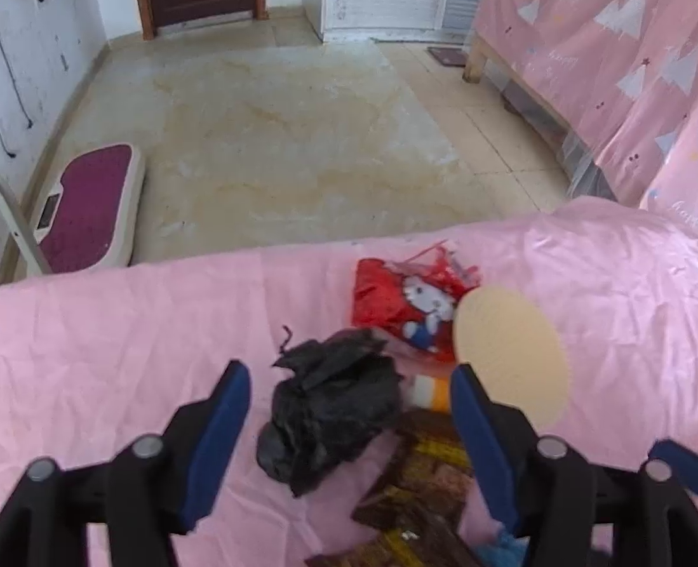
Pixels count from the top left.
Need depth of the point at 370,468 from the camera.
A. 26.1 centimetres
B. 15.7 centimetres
B. 15.7 centimetres
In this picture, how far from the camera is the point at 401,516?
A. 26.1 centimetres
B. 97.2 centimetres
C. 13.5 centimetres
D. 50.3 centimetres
C. 13.5 centimetres
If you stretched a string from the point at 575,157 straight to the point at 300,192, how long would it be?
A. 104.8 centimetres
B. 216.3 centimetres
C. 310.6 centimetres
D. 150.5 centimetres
A. 104.8 centimetres
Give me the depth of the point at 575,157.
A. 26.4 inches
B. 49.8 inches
B. 49.8 inches
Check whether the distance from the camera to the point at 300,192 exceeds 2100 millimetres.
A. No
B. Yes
A. No
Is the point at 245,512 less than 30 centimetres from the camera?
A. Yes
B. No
A. Yes
